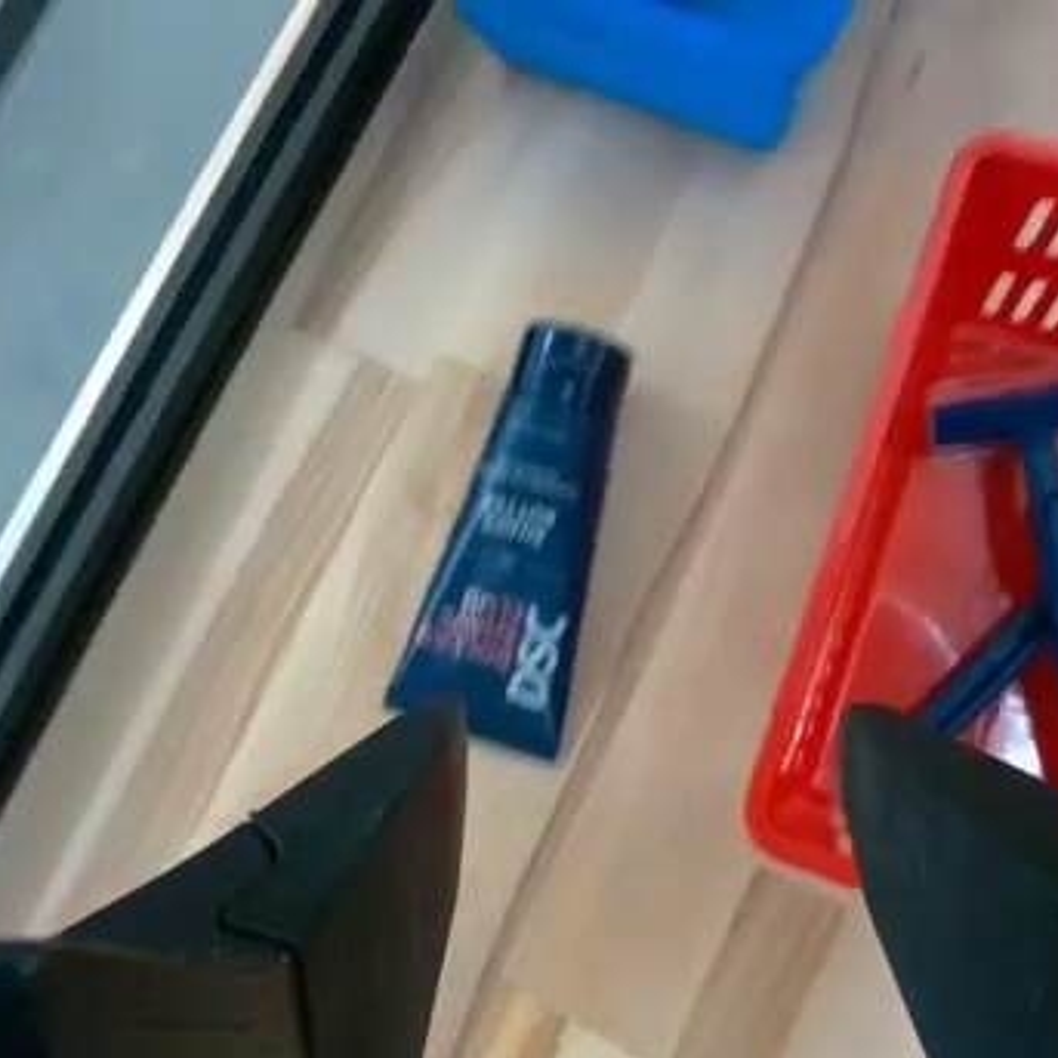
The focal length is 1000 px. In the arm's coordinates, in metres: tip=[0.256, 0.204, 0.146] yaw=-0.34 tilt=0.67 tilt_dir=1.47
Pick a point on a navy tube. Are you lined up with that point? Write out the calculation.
Navy tube: at (516, 547)
Where the gripper would land if lowered vertically: (715, 811)
Gap right in the image ≈ -0.044 m
Gap up in the image ≈ 0.061 m
Image right, in the arm's axes = (cos(yaw), sin(yaw)) = (cos(-0.34), sin(-0.34)) = (0.943, -0.333)
Image up, in the arm's axes = (-sin(yaw), cos(yaw)) = (0.333, 0.943)
Move = gap right × image right + gap up × image up = -0.044 × (0.943, -0.333) + 0.061 × (0.333, 0.943) = (-0.021, 0.072) m
Target = tip + move = (0.256, 0.204) + (-0.021, 0.072) = (0.235, 0.276) m
Distance to move = √((-0.021)² + 0.072²) = 0.075 m
Lined up (within 0.02 m)? 0.075 ≥ 0.02, so no
